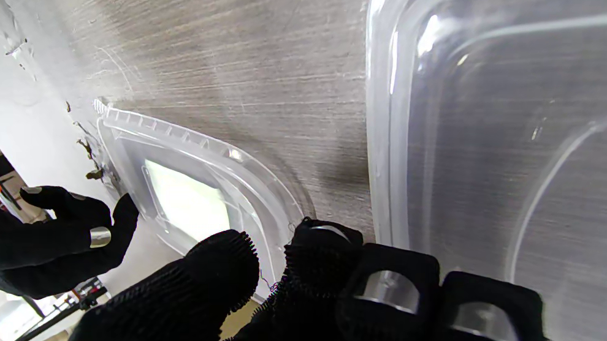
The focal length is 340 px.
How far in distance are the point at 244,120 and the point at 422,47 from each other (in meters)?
0.076

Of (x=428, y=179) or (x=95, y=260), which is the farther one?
(x=95, y=260)

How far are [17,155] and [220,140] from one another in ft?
1.742

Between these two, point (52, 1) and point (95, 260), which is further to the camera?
point (95, 260)

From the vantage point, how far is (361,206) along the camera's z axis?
0.124 metres

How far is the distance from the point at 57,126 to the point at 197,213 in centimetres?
20.6

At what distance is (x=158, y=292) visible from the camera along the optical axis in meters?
0.066

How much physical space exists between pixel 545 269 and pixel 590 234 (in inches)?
0.62

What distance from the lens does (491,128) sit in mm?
84

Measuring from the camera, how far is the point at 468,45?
0.258 feet

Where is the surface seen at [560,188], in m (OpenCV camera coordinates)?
(0.059, 0.005, 0.082)

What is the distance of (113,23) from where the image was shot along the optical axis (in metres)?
0.160

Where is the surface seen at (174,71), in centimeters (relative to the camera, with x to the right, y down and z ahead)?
(-5.8, -4.4, 15.0)

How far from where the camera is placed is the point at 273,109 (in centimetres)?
12.5

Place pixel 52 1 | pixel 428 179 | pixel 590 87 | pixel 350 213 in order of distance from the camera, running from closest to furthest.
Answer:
pixel 590 87 → pixel 428 179 → pixel 350 213 → pixel 52 1

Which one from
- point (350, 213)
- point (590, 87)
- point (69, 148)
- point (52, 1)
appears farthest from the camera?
point (69, 148)

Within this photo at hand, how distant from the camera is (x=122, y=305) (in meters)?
0.062

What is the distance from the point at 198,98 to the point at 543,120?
12.4 centimetres

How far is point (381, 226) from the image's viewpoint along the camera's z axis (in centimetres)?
11.9

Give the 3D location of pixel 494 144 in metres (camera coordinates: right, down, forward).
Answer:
(0.046, -0.006, 0.086)

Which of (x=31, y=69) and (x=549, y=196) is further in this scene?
(x=31, y=69)

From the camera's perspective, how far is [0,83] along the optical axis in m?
0.345

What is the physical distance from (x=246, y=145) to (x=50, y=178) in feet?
1.441
